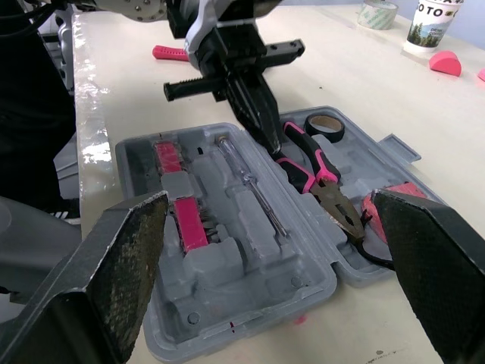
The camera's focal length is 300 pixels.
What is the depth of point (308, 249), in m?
0.207
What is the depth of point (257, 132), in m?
0.235
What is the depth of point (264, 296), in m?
0.189
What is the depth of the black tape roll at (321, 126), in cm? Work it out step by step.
Real size: about 4.1 cm
Endpoints: (306, 121), (344, 133)
Size in pixels = sqrt((344 - 306)^2 + (133 - 121)^2) = 40 px
Distance from the camera = focal length * real size / size in pixels = 300 * 4.1 / 40 = 30.8 cm
